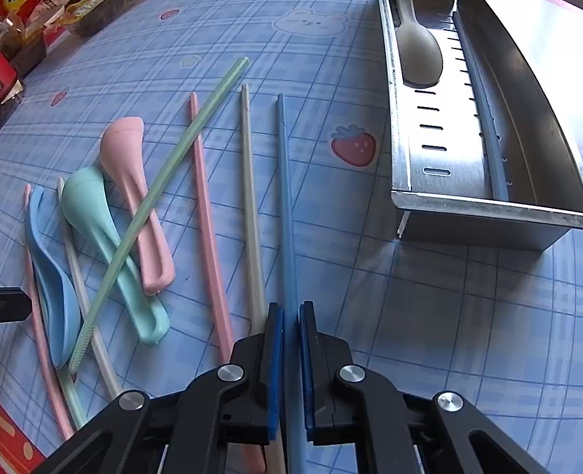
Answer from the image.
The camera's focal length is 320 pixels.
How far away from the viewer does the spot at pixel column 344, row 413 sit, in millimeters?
70 mm
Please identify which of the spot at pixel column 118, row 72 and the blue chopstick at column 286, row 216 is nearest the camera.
the blue chopstick at column 286, row 216
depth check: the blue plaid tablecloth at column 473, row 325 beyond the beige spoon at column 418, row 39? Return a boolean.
false
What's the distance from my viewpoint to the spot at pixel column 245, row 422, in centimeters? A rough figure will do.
7 cm
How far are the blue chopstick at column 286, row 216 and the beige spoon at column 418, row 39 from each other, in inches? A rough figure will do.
6 in
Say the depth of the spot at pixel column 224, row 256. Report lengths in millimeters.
150 mm
